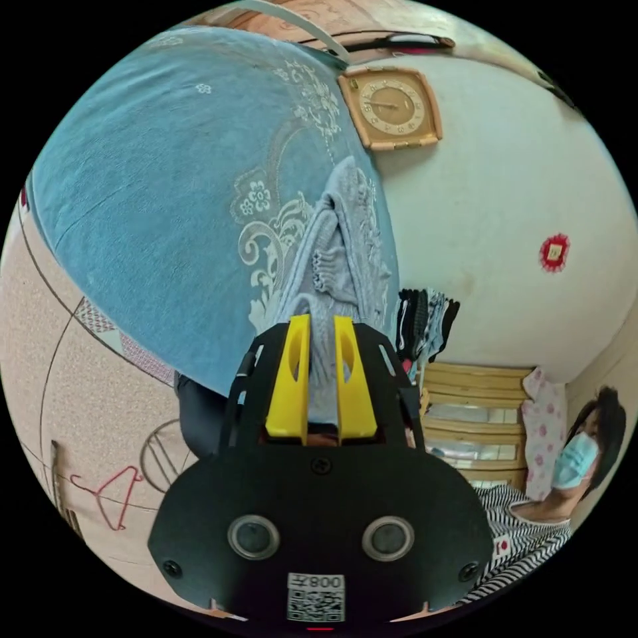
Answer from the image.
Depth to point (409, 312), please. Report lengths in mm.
approximately 1275 millimetres
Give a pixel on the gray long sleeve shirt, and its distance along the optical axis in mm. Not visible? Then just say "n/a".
(335, 259), 408 millimetres
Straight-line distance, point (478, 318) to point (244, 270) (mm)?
approximately 1940 millimetres
